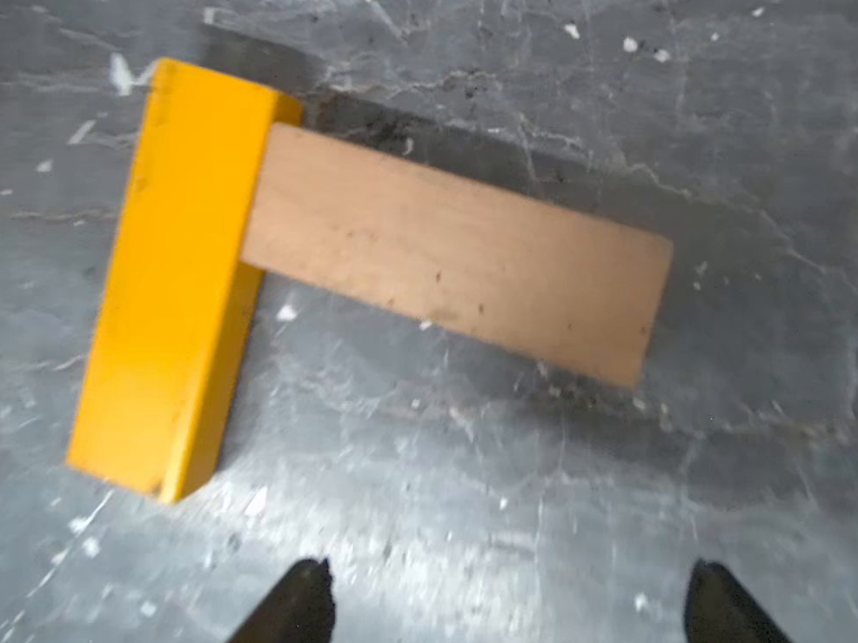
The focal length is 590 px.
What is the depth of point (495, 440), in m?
0.141
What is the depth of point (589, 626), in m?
0.140
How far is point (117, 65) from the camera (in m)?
0.147
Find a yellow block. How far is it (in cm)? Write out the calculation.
Position in the image: (178, 303)
Opposite edges: (131, 488), (232, 77)
Span in the image = √((232 − 131)² + (488 − 77)²) = 423 px
Physical span ≈ 9.0 cm
Distance from the camera = focal length × physical span / span in the image = 590 × 9.0 / 423 = 12.6 cm
